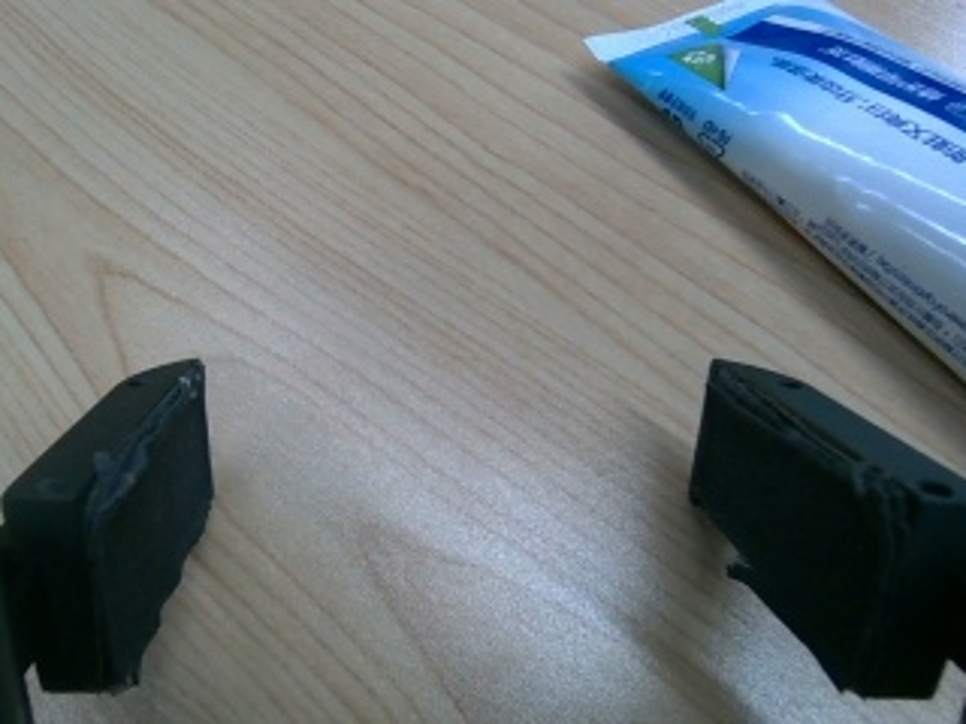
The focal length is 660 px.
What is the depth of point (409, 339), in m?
0.117
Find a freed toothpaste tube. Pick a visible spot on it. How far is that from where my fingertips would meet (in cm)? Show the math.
Where the fingertips would meet: at (446, 399), depth ≈ 11.2 cm
Freed toothpaste tube: at (876, 149), depth ≈ 11.0 cm
Ahead = object depth − fingertip depth = 11.0 − 11.2 = -0.2 cm
Right of the fingertips ≈ 7.3 cm
Down from the fingertips ≈ -4.3 cm
Distance = √(ahead² + right² + down²) = √((-0.2)² + 7.3² + (-4.3)²) = 8.5 cm
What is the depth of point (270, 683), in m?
0.091
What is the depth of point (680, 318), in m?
0.119
